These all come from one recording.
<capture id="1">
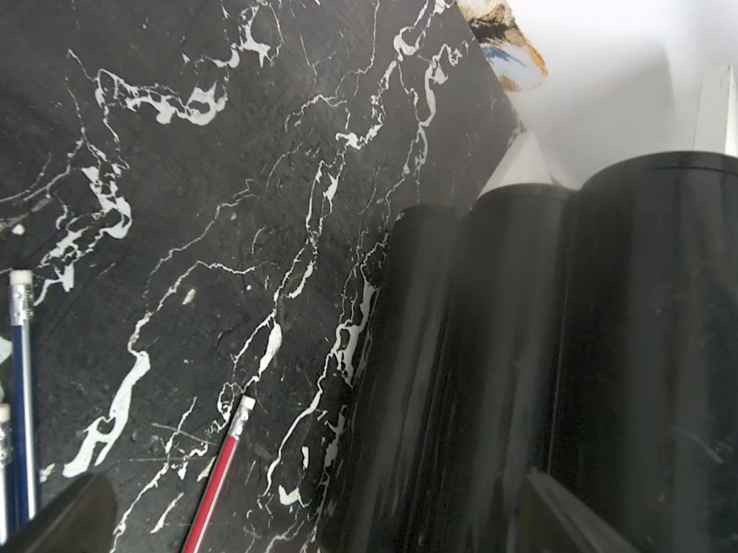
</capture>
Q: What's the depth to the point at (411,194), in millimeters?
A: Approx. 326mm
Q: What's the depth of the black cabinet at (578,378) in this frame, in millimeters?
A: Approx. 170mm
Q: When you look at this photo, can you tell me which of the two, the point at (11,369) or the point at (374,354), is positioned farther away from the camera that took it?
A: The point at (374,354)
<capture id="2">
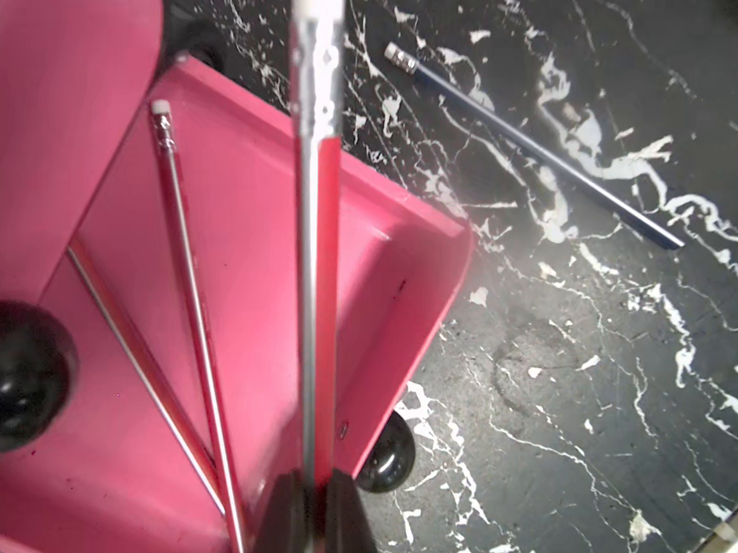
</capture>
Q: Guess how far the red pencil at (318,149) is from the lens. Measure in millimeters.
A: Approx. 55mm
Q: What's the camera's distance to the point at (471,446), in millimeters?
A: Approx. 255mm
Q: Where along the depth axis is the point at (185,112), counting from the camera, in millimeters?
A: Approx. 154mm
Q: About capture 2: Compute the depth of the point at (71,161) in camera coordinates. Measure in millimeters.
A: Approx. 89mm
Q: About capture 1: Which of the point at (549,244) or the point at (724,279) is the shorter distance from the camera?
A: The point at (724,279)
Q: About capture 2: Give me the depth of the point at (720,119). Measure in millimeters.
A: Approx. 251mm
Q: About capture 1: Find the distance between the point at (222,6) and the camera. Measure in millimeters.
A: Approx. 218mm
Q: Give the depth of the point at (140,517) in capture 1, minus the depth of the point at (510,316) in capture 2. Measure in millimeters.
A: -72mm
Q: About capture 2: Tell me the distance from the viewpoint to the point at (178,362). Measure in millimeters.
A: Approx. 166mm
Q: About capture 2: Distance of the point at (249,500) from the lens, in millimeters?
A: Approx. 178mm
